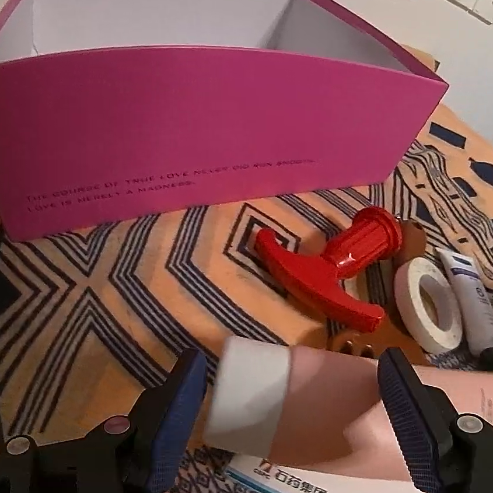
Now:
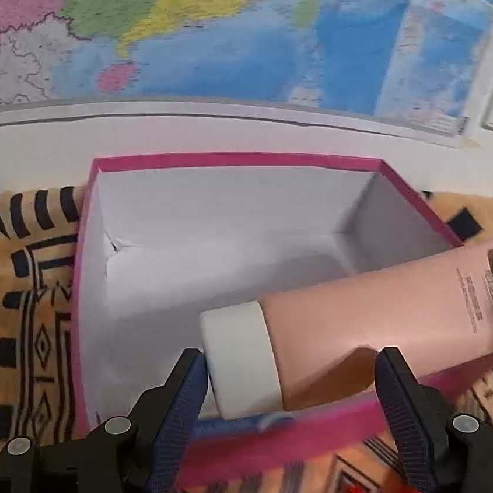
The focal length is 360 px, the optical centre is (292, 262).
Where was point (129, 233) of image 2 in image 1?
[56, 46]
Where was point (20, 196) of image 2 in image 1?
out of view
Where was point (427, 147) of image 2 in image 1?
out of view
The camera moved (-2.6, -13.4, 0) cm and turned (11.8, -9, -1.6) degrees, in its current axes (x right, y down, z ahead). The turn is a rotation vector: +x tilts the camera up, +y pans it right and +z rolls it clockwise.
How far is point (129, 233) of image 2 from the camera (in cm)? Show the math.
In image 1: (56, 46)
Lens distortion: too large to triangulate
Estimated depth ≈ 32.6 cm
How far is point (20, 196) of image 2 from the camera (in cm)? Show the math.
In image 1: out of view, so can't triangulate
Estimated depth ≈ 28.1 cm
